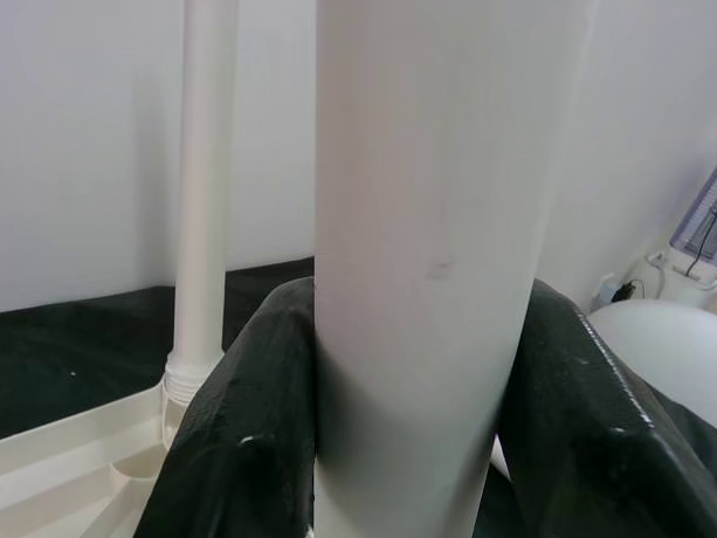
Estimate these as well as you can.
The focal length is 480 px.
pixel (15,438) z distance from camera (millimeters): 348
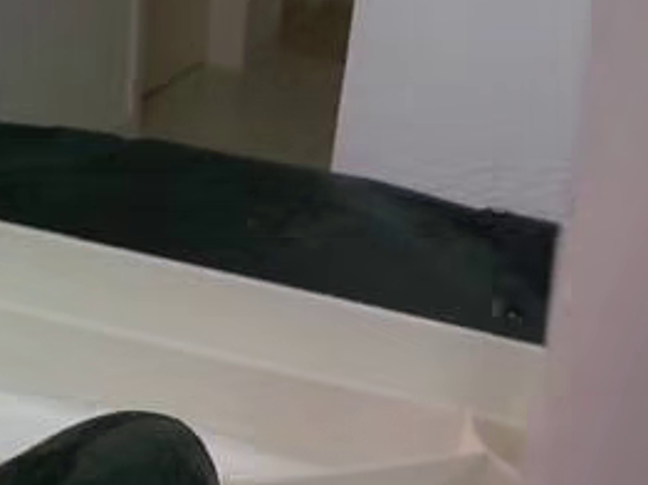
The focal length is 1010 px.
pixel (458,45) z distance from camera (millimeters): 451
